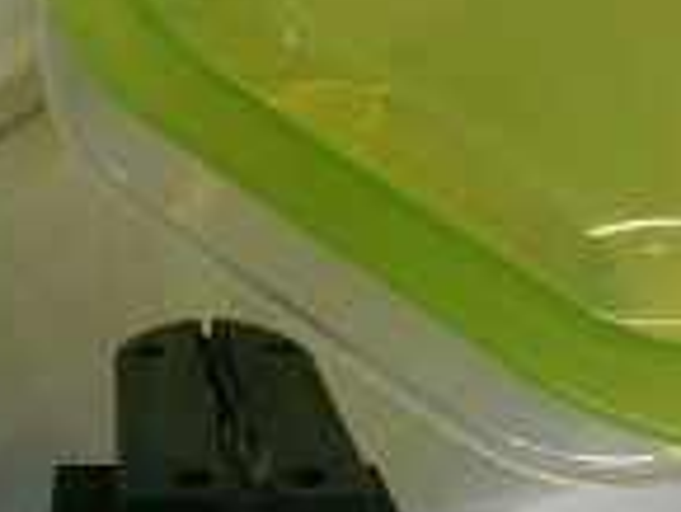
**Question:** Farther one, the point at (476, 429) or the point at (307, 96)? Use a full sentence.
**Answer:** When the point at (476, 429) and the point at (307, 96) are compared by camera distance, the farther is the point at (307, 96).

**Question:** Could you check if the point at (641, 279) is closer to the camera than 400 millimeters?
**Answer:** yes

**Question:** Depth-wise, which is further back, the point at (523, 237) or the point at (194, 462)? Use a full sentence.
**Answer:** Of the point at (523, 237) and the point at (194, 462), the one sitting further away is the point at (523, 237).

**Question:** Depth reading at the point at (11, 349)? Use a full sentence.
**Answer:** The distance from the camera to the point at (11, 349) is 128 millimeters.

